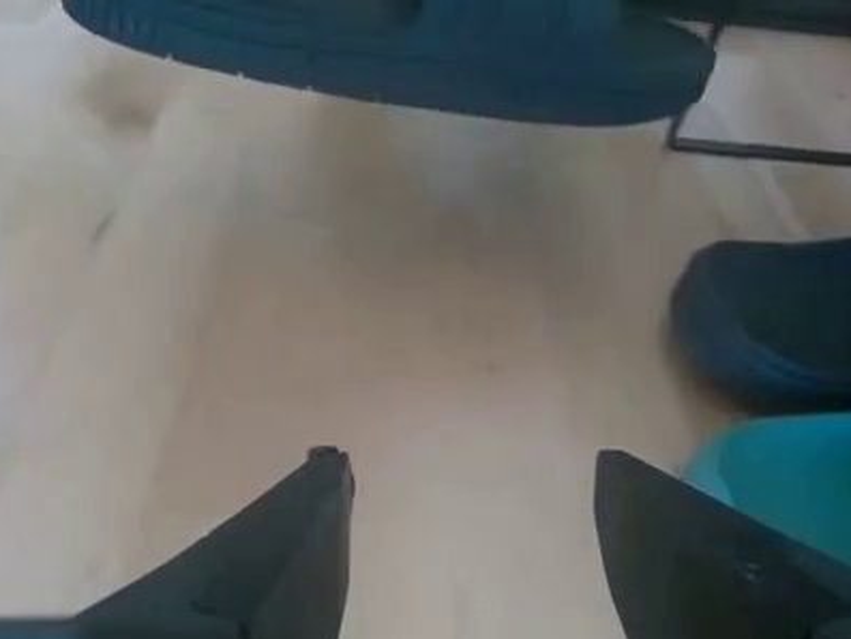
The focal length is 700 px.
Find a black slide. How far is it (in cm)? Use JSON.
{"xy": [579, 63], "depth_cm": 23.9}
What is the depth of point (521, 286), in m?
0.295
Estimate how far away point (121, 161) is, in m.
0.329
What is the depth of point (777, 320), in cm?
25.0
